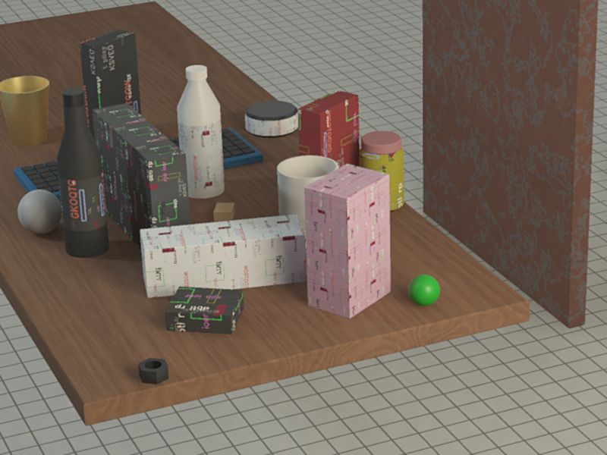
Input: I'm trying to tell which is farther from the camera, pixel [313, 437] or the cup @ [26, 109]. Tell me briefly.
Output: My answer is pixel [313, 437].
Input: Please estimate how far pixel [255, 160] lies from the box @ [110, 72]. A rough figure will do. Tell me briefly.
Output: 0.3 m or so.
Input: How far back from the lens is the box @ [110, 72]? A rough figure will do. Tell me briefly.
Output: Roughly 2.7 m.
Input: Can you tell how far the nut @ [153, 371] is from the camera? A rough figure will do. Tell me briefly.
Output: Looks like 2.0 m.
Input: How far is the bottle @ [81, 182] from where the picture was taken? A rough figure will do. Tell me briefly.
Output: It's 2.3 m away.
